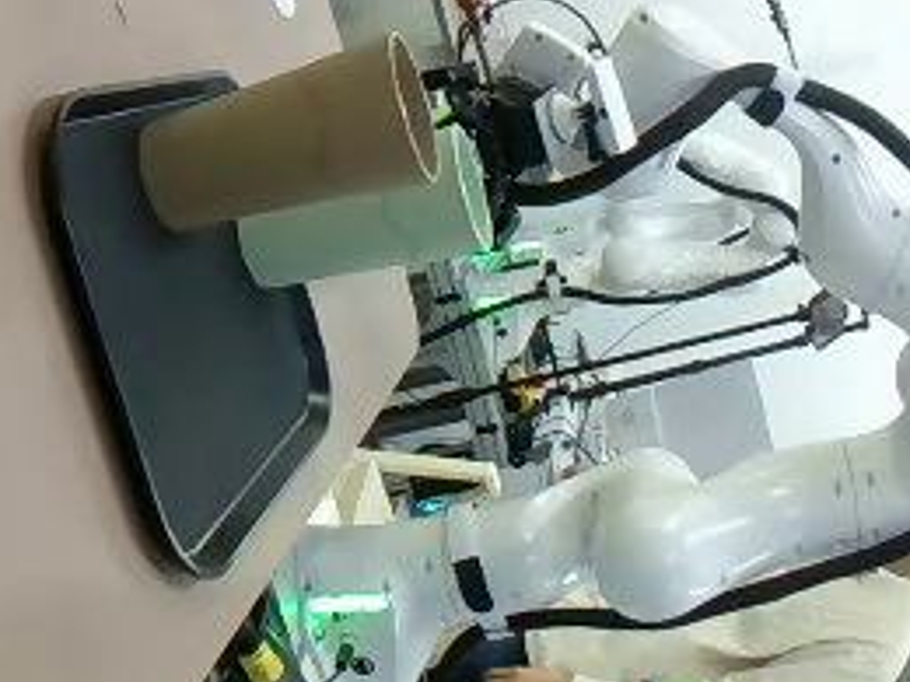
Does the part of the tray near (211,379) lie within pixel columns 0 to width / 2?
Yes
To slide the tray near (211,379) away from the centre of the photo, which side of it should you push on, right or left?
Right
